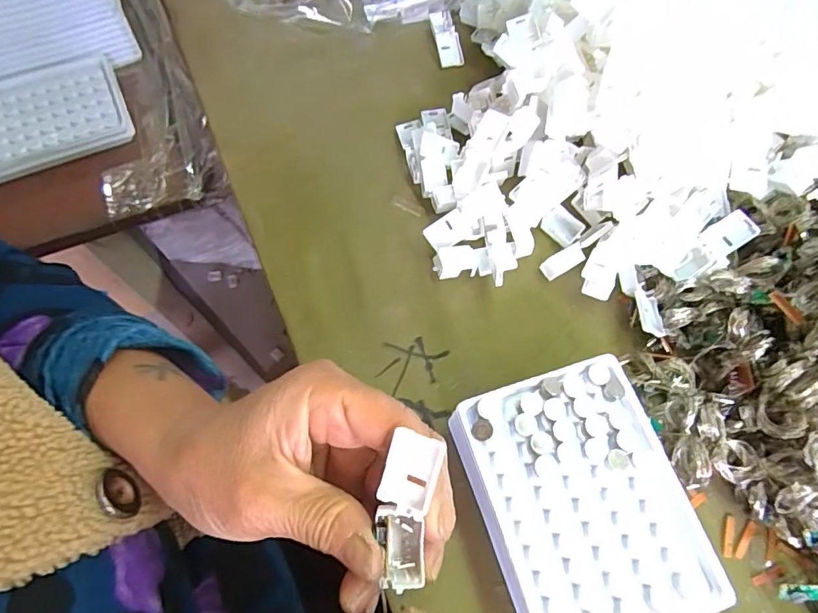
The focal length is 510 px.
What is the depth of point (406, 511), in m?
0.18
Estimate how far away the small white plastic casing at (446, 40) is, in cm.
43.3
